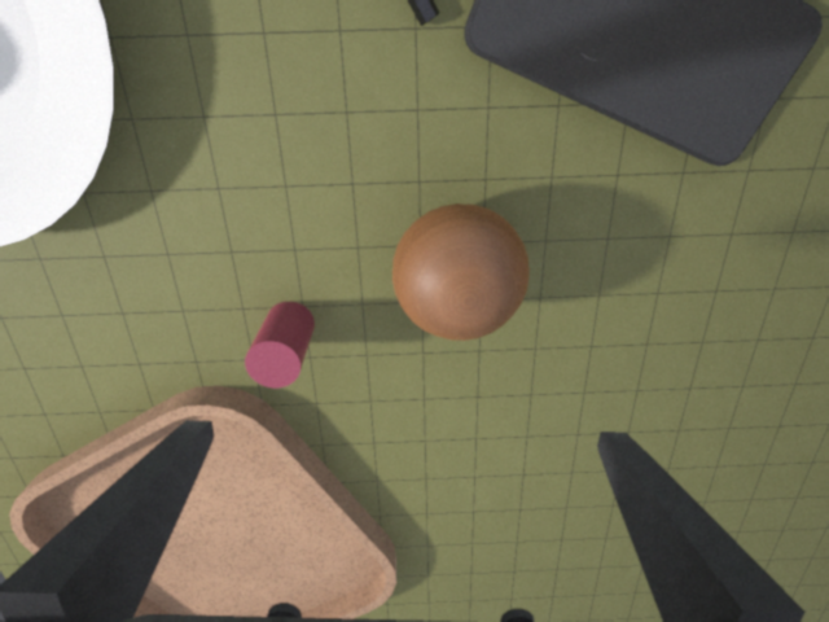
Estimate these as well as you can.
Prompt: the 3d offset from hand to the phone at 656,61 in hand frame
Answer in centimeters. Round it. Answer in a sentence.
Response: The three-part move needed to put the fingertips on the phone at 656,61 is 11cm to the right, 10cm up and 14cm forward.

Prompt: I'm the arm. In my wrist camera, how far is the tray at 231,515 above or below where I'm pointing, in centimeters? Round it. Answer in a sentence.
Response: The up/down move of the end effector in its own frame that lines it up with the tray at 231,515 is 19cm down.

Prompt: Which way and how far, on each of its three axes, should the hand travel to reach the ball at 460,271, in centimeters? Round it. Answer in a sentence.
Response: The hand-frame displacement from the fingertips to the ball at 460,271 is 2cm to the right, 2cm up and 9cm forward.

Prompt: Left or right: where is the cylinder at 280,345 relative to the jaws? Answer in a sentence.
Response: Compared with the jaws, the cylinder at 280,345 is off to the left.

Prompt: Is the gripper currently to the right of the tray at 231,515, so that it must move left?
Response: yes

